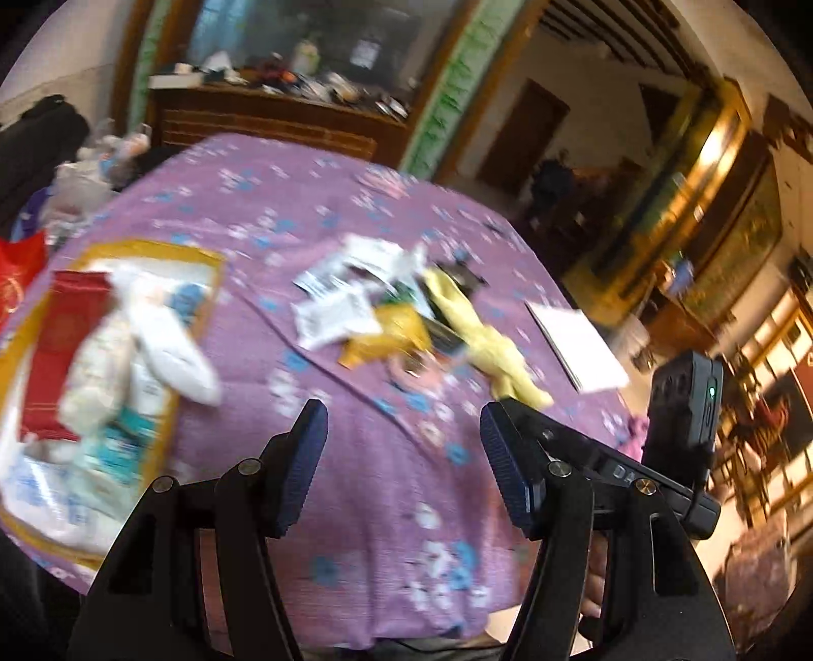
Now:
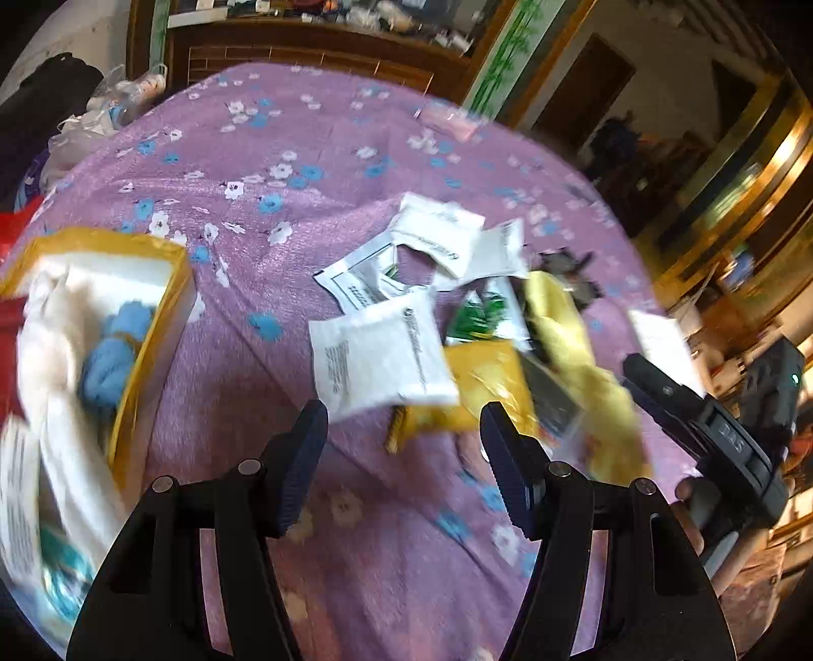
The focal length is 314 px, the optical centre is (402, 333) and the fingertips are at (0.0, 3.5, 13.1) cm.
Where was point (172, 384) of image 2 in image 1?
[212, 335]
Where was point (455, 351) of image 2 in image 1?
[380, 310]
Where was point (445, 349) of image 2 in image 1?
[374, 310]
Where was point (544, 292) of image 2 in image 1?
[440, 282]
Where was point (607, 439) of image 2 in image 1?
[496, 373]
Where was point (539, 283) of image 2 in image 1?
[435, 277]
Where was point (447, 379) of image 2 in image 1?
[375, 322]
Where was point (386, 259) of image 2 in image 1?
[337, 268]
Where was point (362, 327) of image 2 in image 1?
[323, 304]
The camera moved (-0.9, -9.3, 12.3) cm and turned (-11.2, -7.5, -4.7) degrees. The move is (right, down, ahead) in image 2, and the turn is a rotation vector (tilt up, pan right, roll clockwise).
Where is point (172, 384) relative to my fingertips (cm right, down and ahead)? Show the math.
In image 1: (212, 335)
Lens distortion: too large to triangulate
Depth by eye ≈ 14.3 cm
Right of the camera ≈ -13.2 cm
Down from the camera ≈ 2.9 cm
From the fingertips = (right, down, depth) - fingertips = (-13.2, 2.9, 14.3) - (0.0, 3.5, 13.1) = (-13.2, -0.6, 1.2) cm
If I closed now, would that point be between the fingertips? no
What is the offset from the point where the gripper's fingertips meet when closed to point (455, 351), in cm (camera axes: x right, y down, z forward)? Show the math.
In image 1: (380, 310)
Lens distortion: small
Corrected for the turn = (380, 310) rotated by (11.2, 7.5, 4.7) degrees = (426, 246)
Shift in y = 246 - 351 = -105 px
Pixels from centre = 246 - 333 = -87 px
Depth = (focal length · move down - pixels from centre · move ahead) / shift = (314 · (-9.3) - (-87) · 12.3) / (-105) = (-2920.2 - (-1070.1)) / (-105) = -1850.1 / (-105) = 17.6 cm
Right of the camera = (x - centre x) · depth / focal length = (455 - 402) · 17.6 / 314 = 3.0 cm
Down from the camera = (y - centre y) · depth / focal length = (351 - 333) · 17.6 / 314 = 1.0 cm
From the fingertips = (right, down, depth) - fingertips = (3.0, 1.0, 17.6) - (0.0, 3.5, 13.1) = (3.0, -2.5, 4.5) cm
If I closed now, would that point be between the fingertips? no
